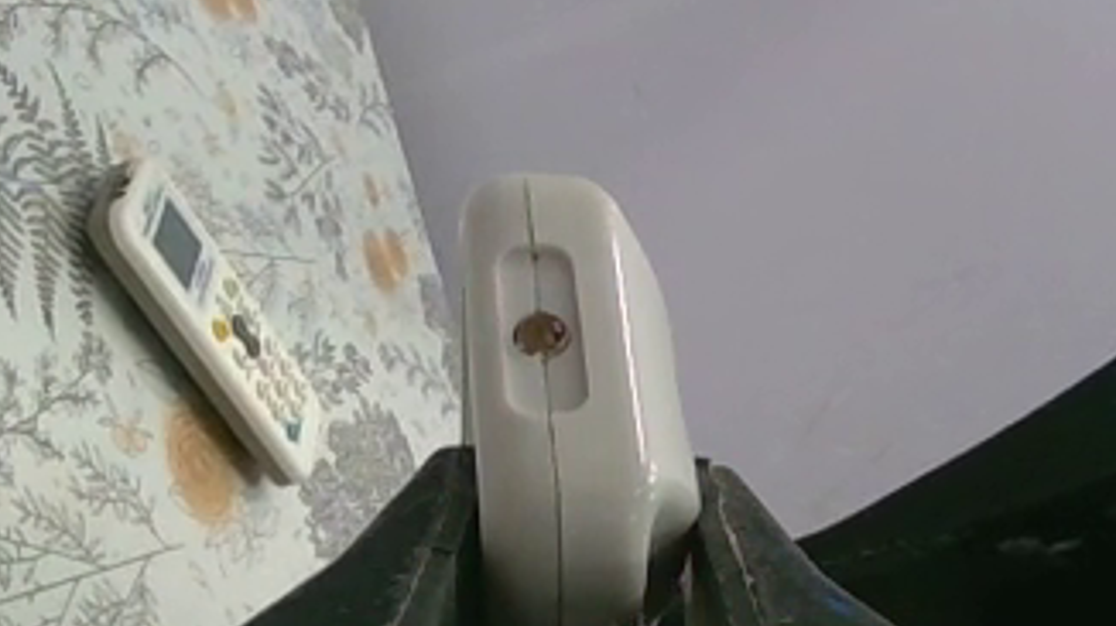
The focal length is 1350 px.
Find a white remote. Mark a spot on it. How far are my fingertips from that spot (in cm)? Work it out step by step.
Where the fingertips would meet: at (590, 489), depth ≈ 14.9 cm
White remote: at (145, 230), depth ≈ 44.4 cm
Forward = object depth - fingertip depth = 44.4 - 14.9 = 29.5 cm
Right of the fingertips ≈ -15.0 cm
Down from the fingertips ≈ -5.0 cm
Straight-line distance = sqrt(forward^2 + right^2 + down^2) = sqrt(29.5^2 + (-15.0)^2 + (-5.0)^2) = 33.5 cm
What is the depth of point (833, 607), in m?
0.10
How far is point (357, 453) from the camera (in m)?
0.62
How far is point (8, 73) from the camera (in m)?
0.44
